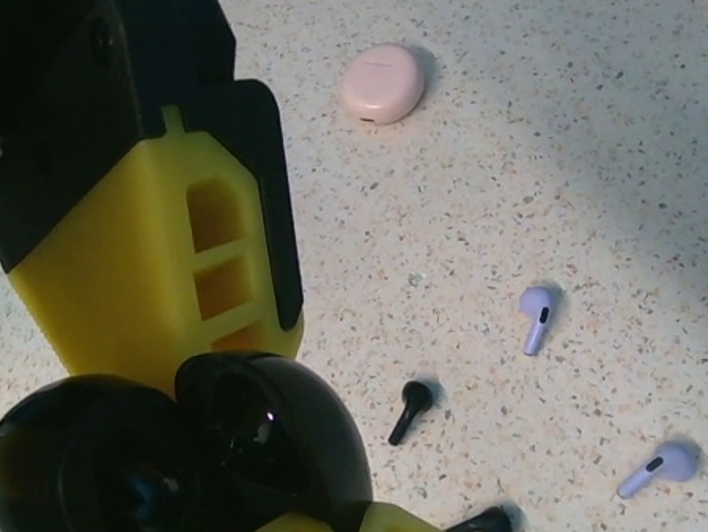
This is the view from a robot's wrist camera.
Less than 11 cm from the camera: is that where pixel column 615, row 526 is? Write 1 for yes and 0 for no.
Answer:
0
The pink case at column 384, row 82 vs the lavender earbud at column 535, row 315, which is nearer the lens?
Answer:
lavender earbud
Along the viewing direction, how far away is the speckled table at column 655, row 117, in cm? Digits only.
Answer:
31.9
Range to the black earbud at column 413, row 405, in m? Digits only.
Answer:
0.288
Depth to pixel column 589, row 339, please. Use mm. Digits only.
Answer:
286
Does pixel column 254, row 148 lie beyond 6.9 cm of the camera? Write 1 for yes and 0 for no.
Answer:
1
